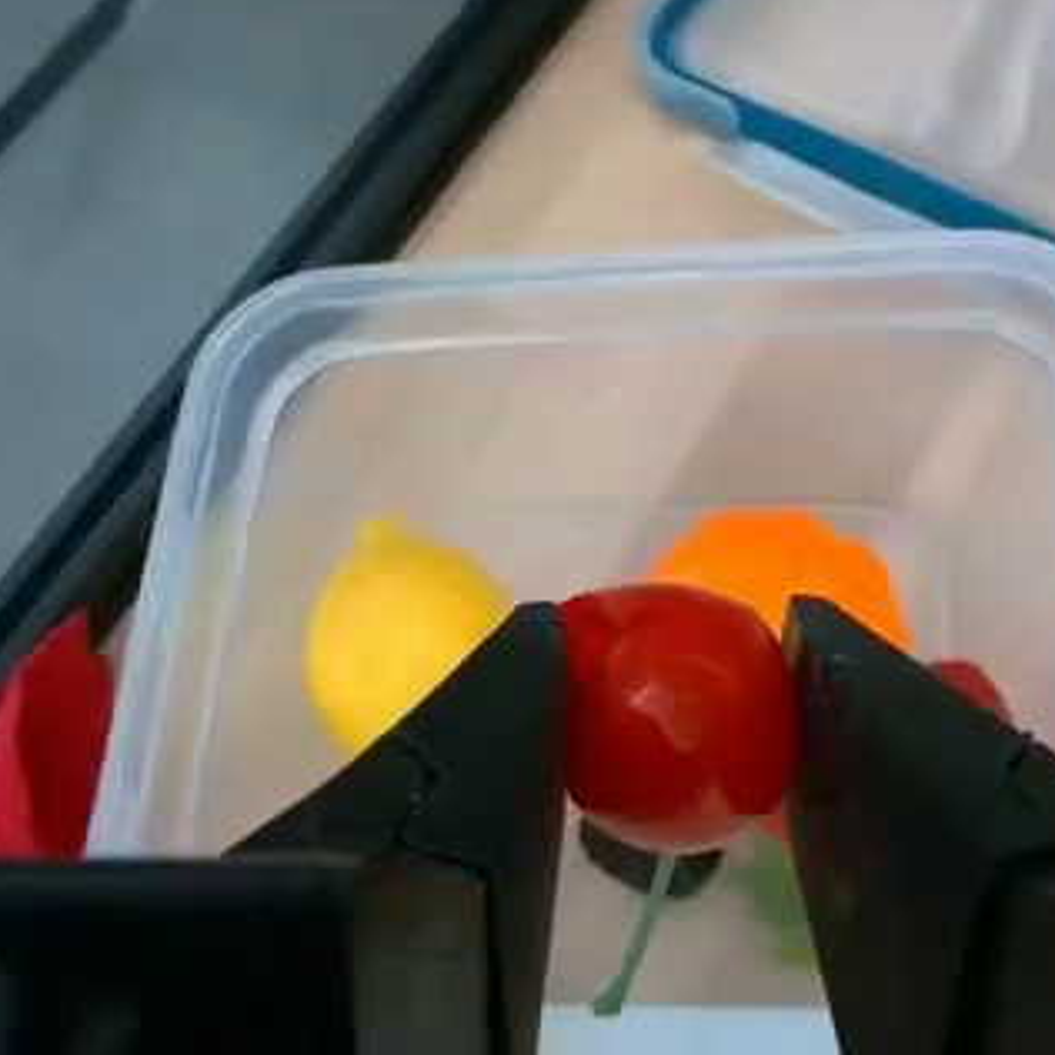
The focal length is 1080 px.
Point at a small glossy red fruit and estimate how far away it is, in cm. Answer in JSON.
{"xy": [682, 706], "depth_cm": 8.9}
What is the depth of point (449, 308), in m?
0.21
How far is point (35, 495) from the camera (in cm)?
95.8
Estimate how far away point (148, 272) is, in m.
1.05
